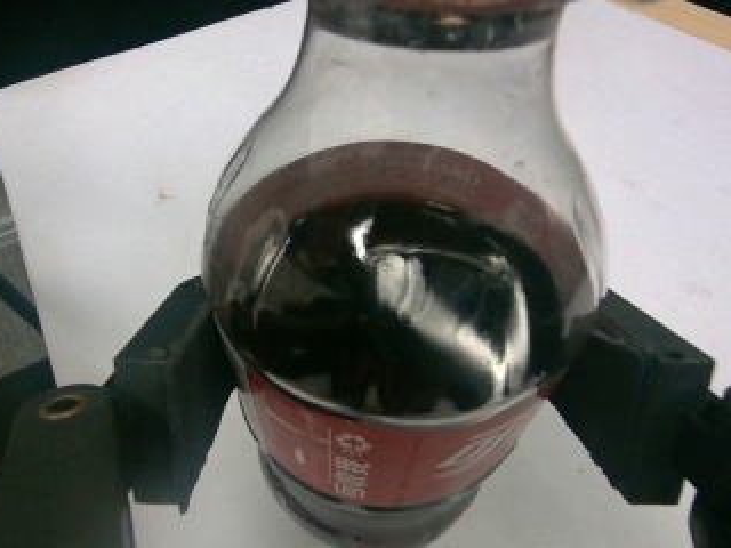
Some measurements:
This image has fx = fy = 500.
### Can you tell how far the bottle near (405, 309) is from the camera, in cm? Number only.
7.0

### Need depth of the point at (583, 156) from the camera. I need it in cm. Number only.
30.2

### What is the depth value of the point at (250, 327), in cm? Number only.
7.6

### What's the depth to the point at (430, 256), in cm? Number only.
7.2

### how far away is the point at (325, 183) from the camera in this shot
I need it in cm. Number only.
7.5

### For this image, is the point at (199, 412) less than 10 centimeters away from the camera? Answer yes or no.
yes

